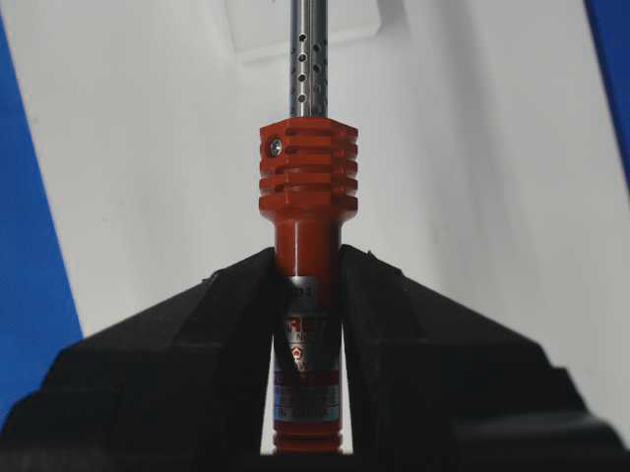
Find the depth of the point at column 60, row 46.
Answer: Roughly 24.5 cm.
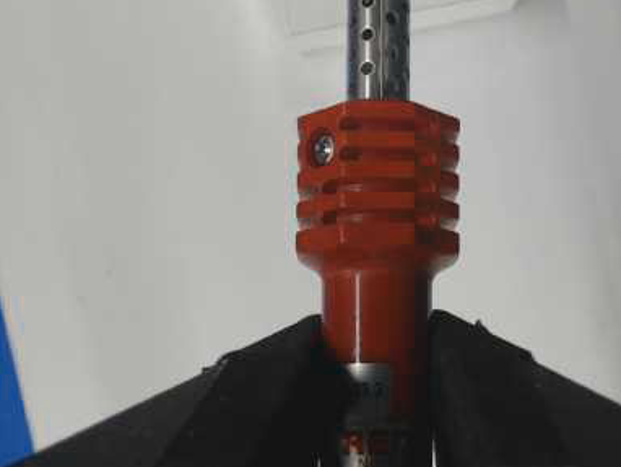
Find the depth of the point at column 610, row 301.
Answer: Roughly 25.4 cm.
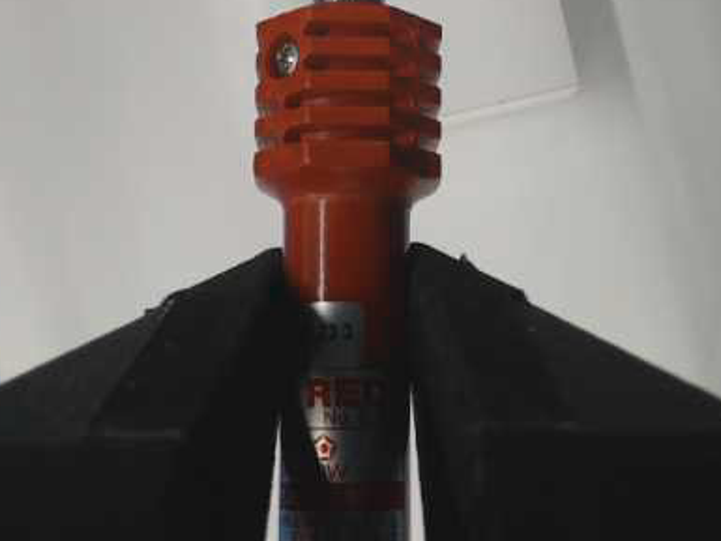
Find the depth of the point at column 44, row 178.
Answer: Roughly 26.9 cm.
